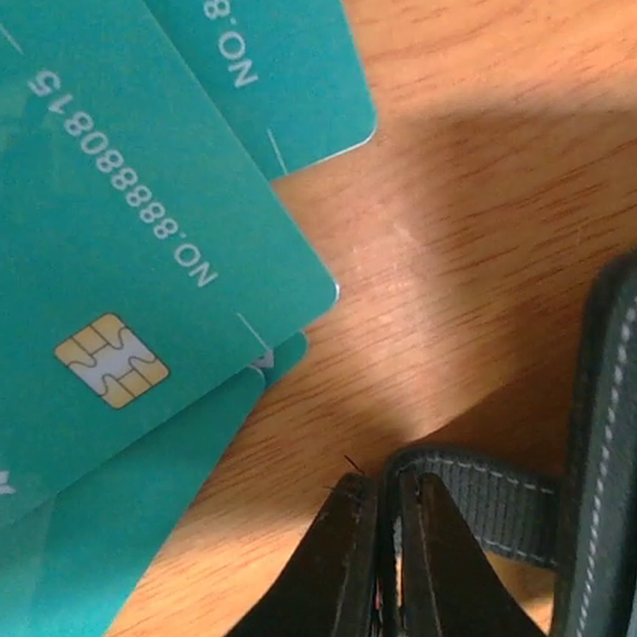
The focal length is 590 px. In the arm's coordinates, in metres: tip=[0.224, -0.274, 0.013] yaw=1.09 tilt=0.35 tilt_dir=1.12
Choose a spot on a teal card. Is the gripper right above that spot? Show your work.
Teal card: at (250, 9)
Where the gripper would land: (389, 506)
Error right in the picture: about -0.015 m
Error up in the picture: about 0.071 m
Picture right, in the arm's axes = (cos(yaw), sin(yaw)) = (cos(1.09), sin(1.09)) = (0.462, 0.887)
Picture up, in the arm's axes = (-sin(yaw), cos(yaw)) = (-0.887, 0.462)
Move = error right * picture right + error up * picture up = -0.015 * (0.462, 0.887) + 0.071 * (-0.887, 0.462) = (-0.070, 0.019) m
Goal = tip + move = (0.224, -0.274) + (-0.070, 0.019) = (0.154, -0.255) m
Length of the move = sqrt((-0.070)^2 + 0.019^2) = 0.073 m
Lined up (within 0.02 m)? 0.073 >= 0.02, so no
